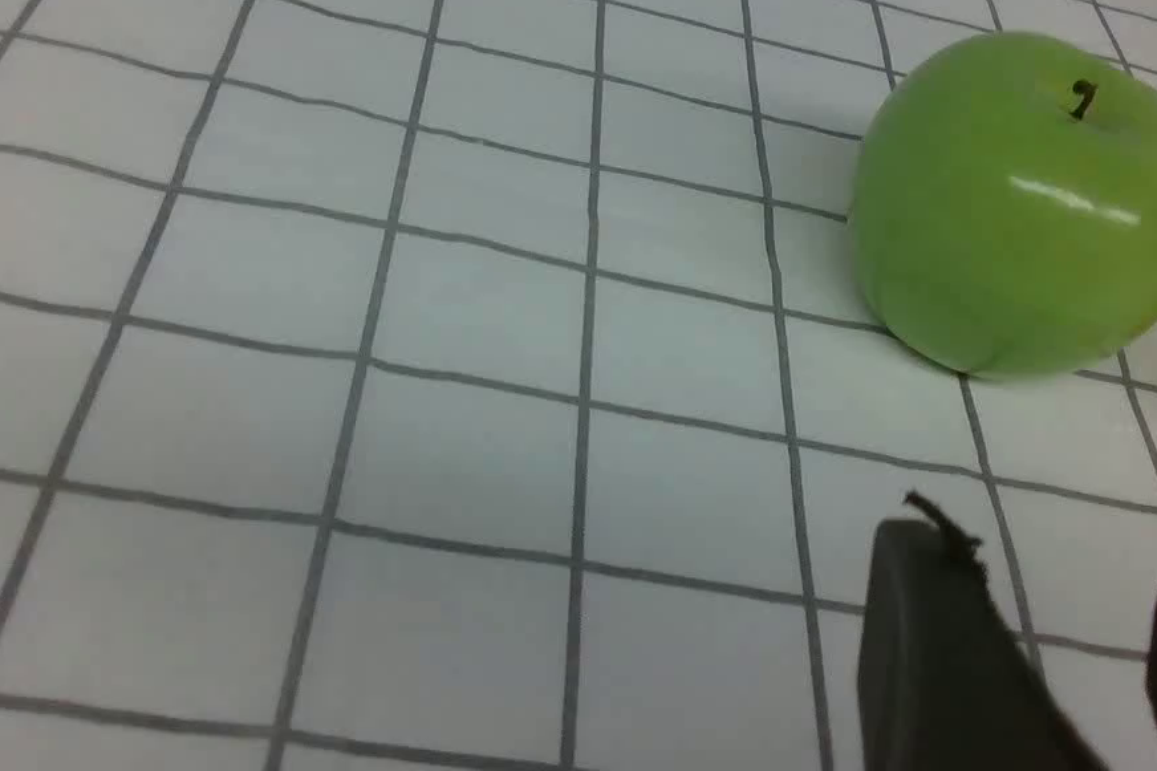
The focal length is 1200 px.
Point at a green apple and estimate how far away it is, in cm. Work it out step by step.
Position in the image: (1028, 215)
Opposite edges: (959, 370), (1090, 55)
Size in pixels = √((1090 - 959)² + (370 - 55)²) = 341 px
Real size ≈ 7.7 cm
Depth = focal length · real size / size in pixels = 1200 · 7.7 / 341 = 27.1 cm
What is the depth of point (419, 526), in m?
0.222
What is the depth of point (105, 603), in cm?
19.6
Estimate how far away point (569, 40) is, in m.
0.341
